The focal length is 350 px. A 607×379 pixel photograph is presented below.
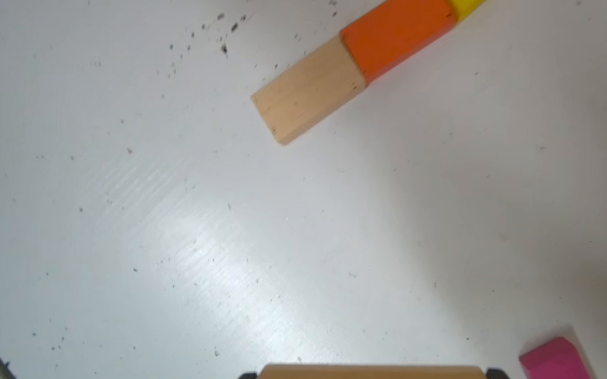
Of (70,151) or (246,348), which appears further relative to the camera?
(70,151)

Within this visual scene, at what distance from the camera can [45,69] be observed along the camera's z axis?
240 millimetres

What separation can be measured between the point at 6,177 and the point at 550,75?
33.0 centimetres

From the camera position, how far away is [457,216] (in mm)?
194

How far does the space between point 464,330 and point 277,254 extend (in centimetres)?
11.9

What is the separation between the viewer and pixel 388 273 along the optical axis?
19.9cm

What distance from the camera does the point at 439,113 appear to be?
0.653 feet

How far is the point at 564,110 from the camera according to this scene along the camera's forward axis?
18.7 cm

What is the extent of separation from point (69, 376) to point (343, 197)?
18.7 centimetres

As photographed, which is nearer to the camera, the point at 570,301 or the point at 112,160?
the point at 570,301

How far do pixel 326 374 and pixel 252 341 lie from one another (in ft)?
0.426

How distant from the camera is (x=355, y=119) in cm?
20.7

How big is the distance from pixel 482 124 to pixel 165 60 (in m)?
0.194

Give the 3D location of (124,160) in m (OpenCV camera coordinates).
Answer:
(-0.102, -0.016, 0.228)

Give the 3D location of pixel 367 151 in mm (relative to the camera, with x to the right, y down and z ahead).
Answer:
(40, -21, 205)

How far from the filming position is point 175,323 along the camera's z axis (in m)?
0.218

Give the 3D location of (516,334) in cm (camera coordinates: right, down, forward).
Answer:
(12.5, 8.0, 18.4)

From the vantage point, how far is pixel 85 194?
9.10 inches

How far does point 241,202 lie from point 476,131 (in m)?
0.146

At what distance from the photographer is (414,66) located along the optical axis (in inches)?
7.99

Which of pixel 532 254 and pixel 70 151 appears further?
pixel 70 151
